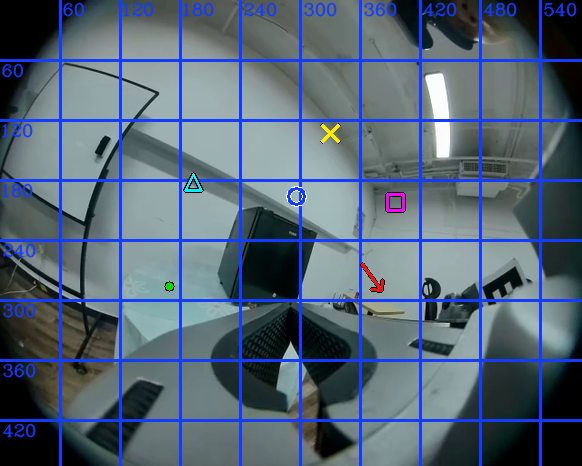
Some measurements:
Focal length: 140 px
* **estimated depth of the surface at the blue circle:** 1.39 meters
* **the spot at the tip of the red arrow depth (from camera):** 2.29 meters
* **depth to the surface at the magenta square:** 2.60 meters
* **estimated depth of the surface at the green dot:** 0.48 meters
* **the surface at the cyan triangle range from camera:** 0.89 meters
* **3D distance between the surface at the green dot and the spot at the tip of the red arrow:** 3.07 meters
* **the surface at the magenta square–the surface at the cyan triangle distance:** 3.52 meters
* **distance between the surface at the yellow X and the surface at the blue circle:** 1.22 meters
